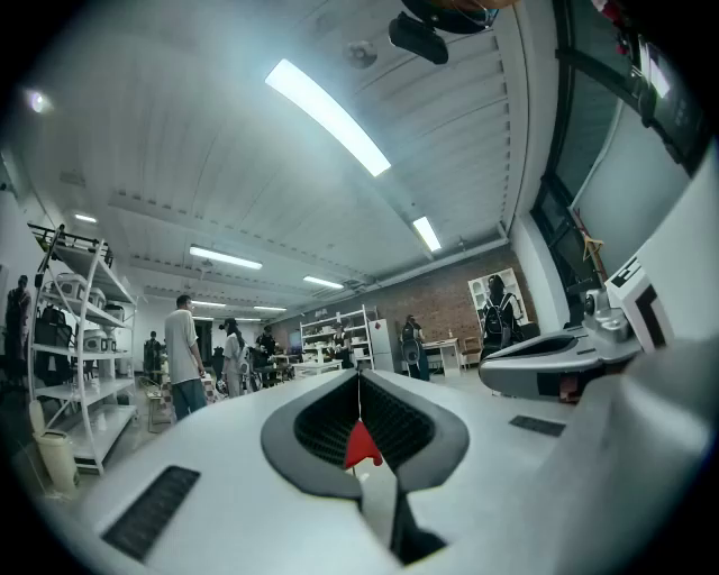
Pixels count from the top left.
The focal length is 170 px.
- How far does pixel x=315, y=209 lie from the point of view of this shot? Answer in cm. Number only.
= 228.4
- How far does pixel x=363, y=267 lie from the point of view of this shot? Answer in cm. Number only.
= 457.0
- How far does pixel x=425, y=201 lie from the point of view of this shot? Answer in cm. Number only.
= 241.2
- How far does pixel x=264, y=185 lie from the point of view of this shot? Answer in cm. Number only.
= 171.2
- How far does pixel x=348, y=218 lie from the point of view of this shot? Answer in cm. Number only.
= 261.0
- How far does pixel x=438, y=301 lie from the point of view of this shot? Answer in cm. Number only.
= 409.6
